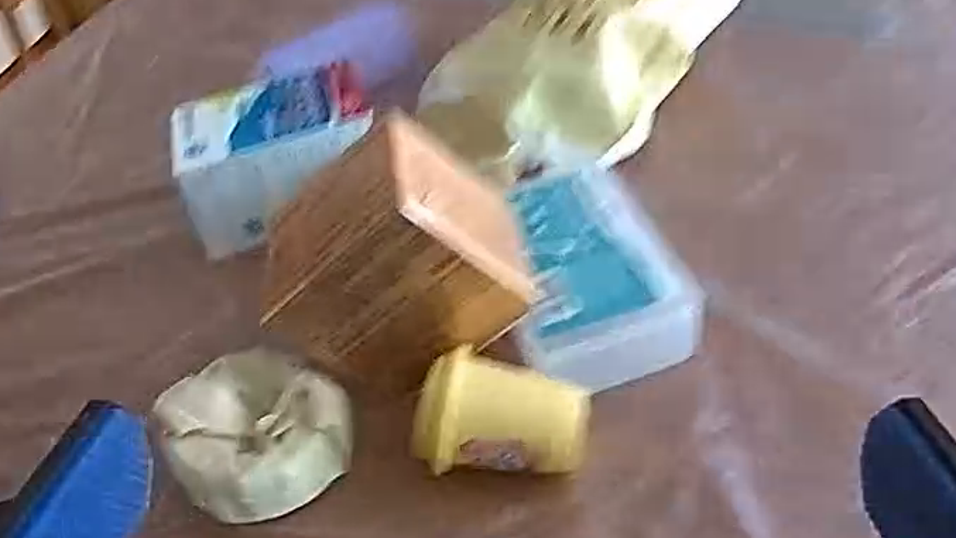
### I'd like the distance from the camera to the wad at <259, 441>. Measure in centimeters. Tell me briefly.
The depth is 22.9 cm.

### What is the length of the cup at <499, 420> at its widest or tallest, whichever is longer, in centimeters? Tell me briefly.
Looks like 4.9 cm.

